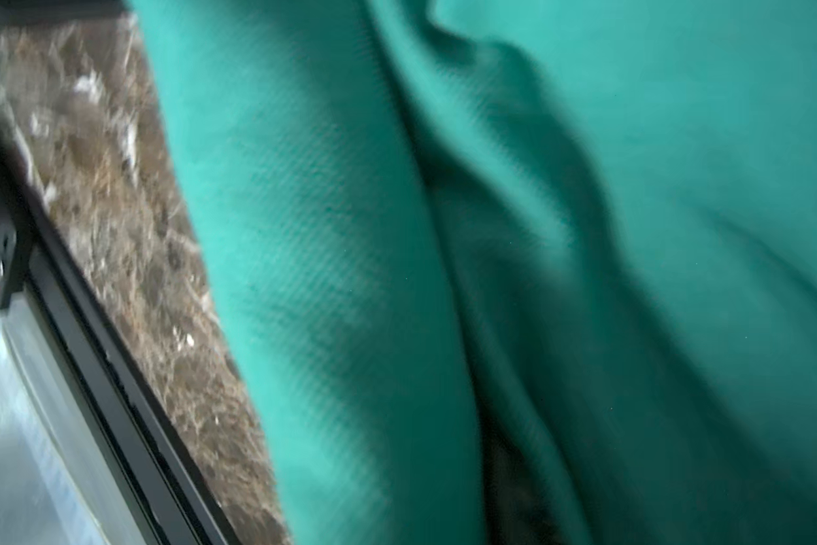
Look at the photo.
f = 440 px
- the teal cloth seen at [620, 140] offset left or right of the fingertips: Right: 4 cm.
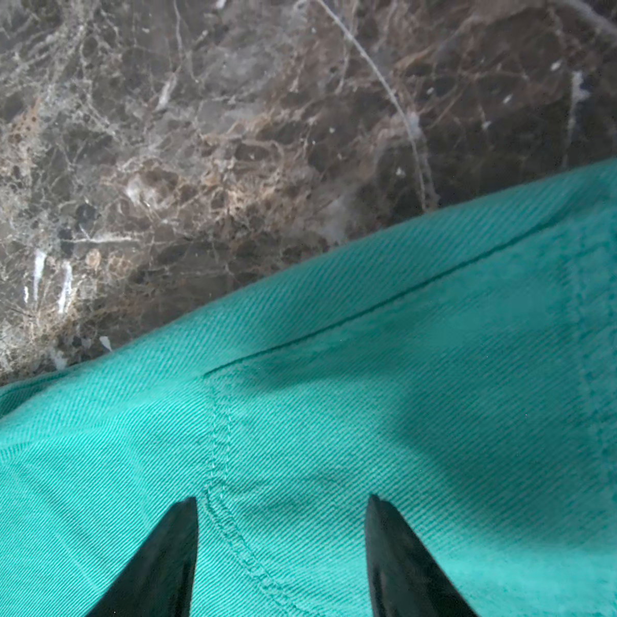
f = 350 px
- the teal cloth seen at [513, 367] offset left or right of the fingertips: Right: 7 cm.
